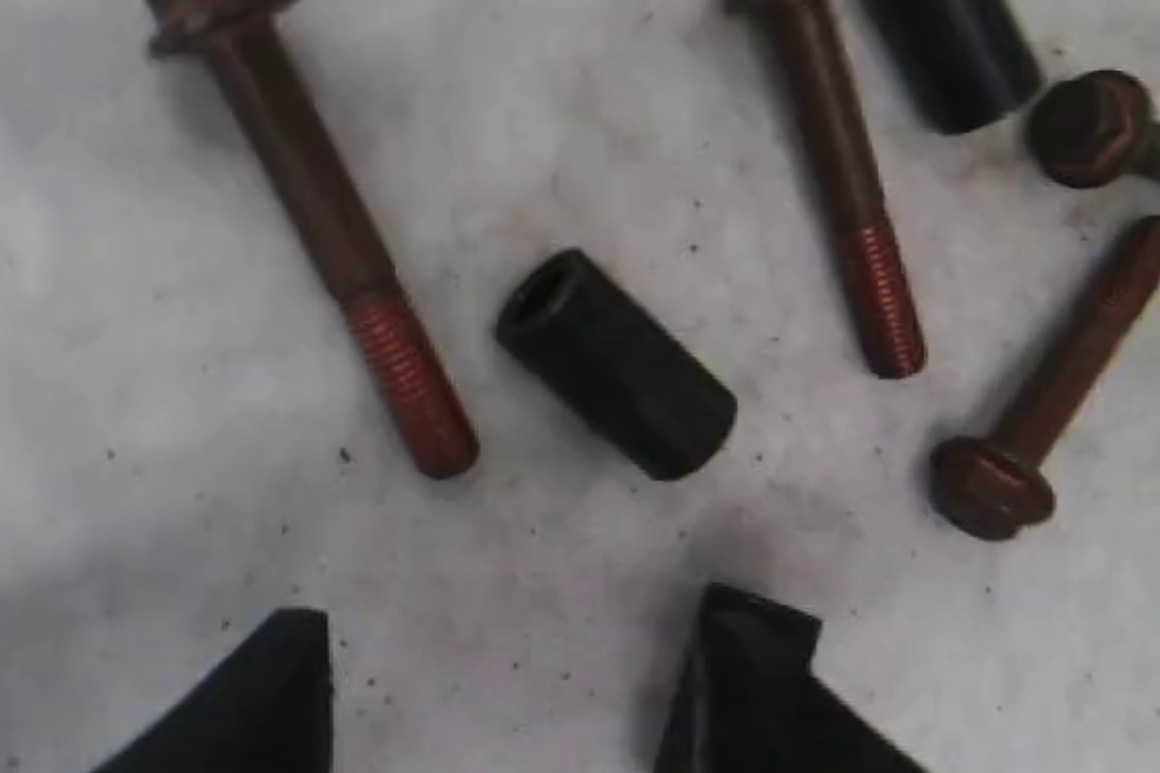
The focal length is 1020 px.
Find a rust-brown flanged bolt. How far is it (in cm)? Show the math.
Location: (1092, 133)
Edge pixels: (1085, 75), (1100, 185)
Span in pixels = √((1100 − 1085)² + (185 − 75)²) = 111 px
True span ≈ 1.9 cm
Distance from the camera = focal length × true span ÷ span in pixels = 1020 × 1.9 ÷ 111 = 17.5 cm
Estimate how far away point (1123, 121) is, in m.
0.17
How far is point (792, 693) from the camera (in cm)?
9.6
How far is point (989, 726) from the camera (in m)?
0.19
